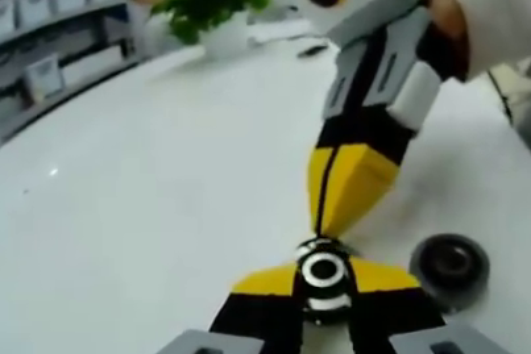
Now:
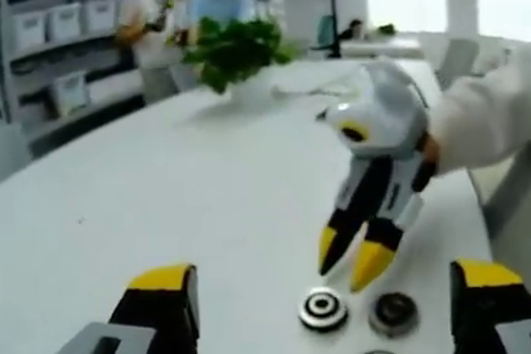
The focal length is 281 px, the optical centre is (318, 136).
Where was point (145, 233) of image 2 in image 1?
[89, 190]
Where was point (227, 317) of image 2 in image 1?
[175, 298]
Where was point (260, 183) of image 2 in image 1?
[232, 118]
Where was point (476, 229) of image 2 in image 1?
[517, 150]
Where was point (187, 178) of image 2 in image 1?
[147, 125]
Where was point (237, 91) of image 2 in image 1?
[210, 41]
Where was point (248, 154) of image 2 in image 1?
[219, 94]
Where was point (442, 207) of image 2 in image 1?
[468, 127]
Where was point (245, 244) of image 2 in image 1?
[208, 187]
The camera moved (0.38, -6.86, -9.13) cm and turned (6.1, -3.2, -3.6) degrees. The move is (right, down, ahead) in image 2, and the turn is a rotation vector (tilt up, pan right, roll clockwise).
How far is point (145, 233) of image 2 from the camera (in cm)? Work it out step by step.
Match in image 1: (89, 190)
Lens distortion: too large to triangulate
Depth by eye: about 31.9 cm
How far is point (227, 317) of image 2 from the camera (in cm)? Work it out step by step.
Match in image 1: (175, 298)
Lens distortion: too large to triangulate
Depth by eye: about 21.1 cm
